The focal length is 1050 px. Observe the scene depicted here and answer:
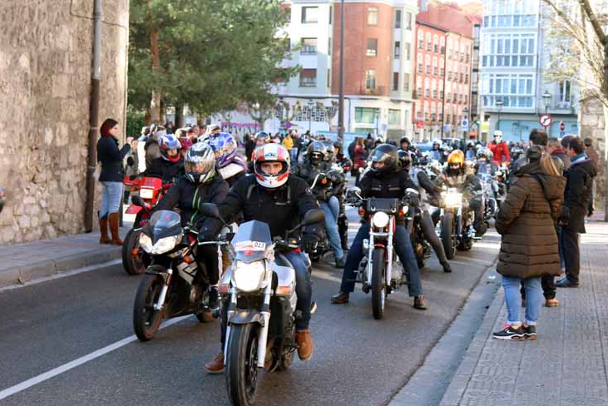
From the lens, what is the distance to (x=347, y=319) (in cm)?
1015

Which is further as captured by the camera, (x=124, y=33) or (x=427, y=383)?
(x=124, y=33)

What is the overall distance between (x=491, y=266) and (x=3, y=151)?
282 inches

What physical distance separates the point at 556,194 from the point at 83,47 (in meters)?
9.70

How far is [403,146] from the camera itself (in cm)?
2601

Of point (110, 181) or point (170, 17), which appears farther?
point (170, 17)

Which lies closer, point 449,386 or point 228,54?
point 449,386

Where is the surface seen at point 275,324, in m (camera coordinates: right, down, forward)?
(-0.18, 0.79, 6.81)

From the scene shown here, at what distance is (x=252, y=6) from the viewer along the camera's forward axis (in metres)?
41.2

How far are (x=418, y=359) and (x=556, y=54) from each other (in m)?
33.0

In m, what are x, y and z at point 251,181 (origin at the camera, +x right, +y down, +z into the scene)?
(-0.37, -0.15, 7.50)

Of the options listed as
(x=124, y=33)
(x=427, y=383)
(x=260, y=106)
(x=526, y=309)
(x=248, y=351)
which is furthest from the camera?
(x=260, y=106)

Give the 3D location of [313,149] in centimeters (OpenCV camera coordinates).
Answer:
(14, -74, 1442)

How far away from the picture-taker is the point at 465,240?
665 inches

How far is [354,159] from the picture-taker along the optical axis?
42271mm

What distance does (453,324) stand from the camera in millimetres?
10358

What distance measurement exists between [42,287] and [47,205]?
4335 millimetres

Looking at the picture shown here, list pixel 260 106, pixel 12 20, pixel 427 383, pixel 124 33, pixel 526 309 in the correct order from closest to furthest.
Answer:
pixel 427 383 < pixel 526 309 < pixel 12 20 < pixel 124 33 < pixel 260 106

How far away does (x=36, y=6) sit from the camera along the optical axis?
15.2 metres

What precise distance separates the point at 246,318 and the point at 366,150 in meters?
38.7

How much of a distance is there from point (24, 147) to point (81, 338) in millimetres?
7089

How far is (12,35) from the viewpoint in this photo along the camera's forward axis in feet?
48.1

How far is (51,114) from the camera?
15736 mm
